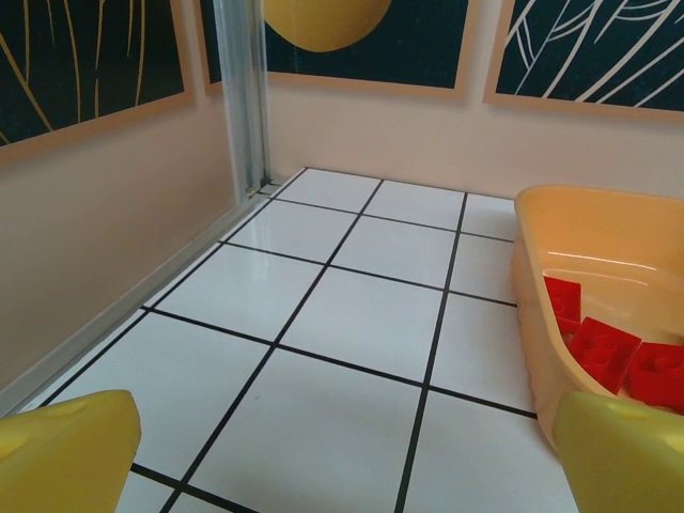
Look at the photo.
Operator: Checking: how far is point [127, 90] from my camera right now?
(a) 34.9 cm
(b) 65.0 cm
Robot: a
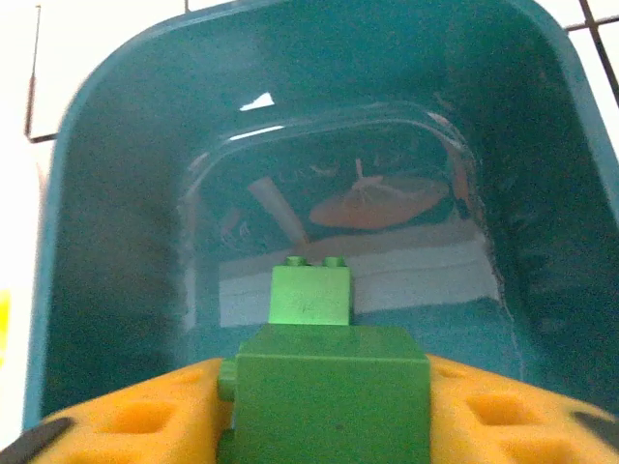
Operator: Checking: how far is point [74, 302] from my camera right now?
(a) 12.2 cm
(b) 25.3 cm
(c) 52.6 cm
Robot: a
